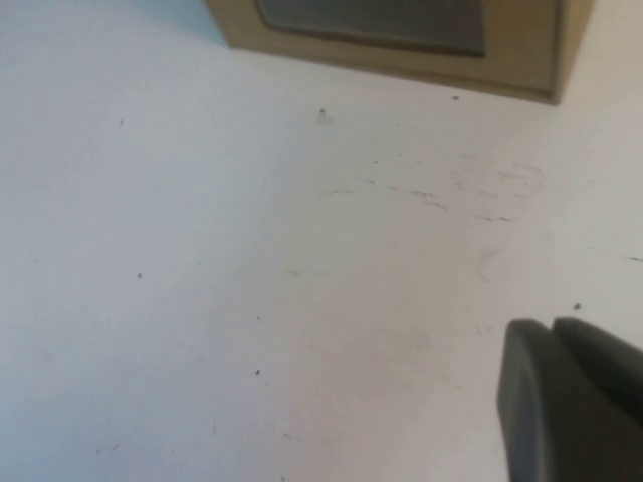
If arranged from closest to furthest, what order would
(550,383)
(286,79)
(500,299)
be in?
(550,383) < (500,299) < (286,79)

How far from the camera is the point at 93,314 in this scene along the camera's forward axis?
45.3cm

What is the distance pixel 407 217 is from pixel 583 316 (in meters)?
0.13

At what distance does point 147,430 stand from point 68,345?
97 mm

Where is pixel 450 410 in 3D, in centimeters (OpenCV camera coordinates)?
(7.9, 9.4, 35.3)

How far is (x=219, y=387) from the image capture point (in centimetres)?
39.9

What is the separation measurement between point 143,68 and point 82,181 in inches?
5.02

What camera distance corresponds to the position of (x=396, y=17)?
0.42 meters

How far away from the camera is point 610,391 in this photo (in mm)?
76

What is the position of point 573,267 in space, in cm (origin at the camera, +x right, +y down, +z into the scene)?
(15.8, 1.2, 37.3)

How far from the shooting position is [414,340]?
1.239 feet

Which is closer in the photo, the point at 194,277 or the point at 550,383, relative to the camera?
the point at 550,383

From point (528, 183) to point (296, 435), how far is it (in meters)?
0.22

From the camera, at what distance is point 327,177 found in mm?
454

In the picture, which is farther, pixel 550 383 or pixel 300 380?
pixel 300 380

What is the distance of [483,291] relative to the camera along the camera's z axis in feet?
1.25

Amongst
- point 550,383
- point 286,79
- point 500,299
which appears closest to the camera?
point 550,383

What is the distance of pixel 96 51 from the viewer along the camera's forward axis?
1.981 feet

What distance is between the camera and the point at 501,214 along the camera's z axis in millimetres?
402

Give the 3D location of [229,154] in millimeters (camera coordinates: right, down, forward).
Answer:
(-68, -76, 491)

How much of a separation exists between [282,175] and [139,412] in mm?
199

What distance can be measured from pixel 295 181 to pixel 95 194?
176 millimetres
